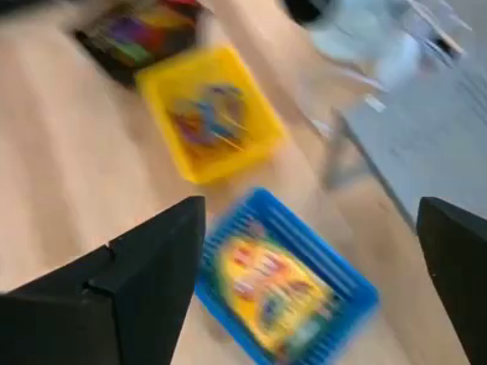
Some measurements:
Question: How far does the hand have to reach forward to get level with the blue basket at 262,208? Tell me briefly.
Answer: Looks like 10.4 inches.

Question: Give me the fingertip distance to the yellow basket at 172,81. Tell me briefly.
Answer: 16.3 inches in a straight line.

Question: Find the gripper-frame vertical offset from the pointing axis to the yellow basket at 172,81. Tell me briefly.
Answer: It's 1.8 inches down.

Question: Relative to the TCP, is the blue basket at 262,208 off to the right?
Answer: No

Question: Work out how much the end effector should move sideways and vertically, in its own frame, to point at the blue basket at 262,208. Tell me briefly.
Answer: It's 0.9 inches left and 5.9 inches down.

